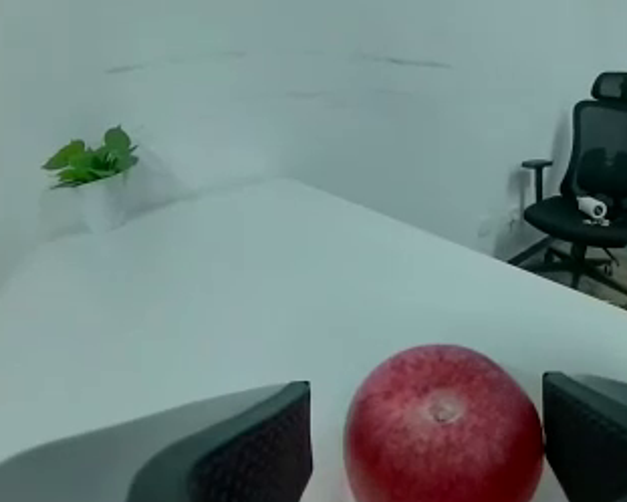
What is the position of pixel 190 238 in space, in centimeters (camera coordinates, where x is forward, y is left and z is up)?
(49.1, 19.1, 1.8)

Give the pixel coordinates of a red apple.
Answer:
(444, 446)

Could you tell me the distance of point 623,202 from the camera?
3.300 ft

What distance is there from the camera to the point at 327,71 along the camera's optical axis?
2.578 feet

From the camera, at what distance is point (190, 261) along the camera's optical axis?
0.411 meters

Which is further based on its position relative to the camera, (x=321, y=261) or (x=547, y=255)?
(x=547, y=255)

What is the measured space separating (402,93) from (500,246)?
40.71 inches

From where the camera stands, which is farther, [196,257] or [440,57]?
[440,57]

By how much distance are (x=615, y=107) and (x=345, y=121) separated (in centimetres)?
154.2

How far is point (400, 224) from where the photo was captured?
41.2cm

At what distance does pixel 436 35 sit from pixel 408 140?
1.304ft

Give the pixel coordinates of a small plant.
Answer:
(91, 158)

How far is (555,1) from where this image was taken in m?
0.990

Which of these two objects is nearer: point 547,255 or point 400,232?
point 400,232

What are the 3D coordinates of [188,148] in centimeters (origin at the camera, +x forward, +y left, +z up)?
(73.0, 30.4, 23.5)

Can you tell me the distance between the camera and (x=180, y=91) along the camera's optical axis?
0.678 metres

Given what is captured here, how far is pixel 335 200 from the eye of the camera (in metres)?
0.563

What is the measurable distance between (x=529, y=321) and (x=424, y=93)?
0.968m

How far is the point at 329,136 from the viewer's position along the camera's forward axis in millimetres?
856
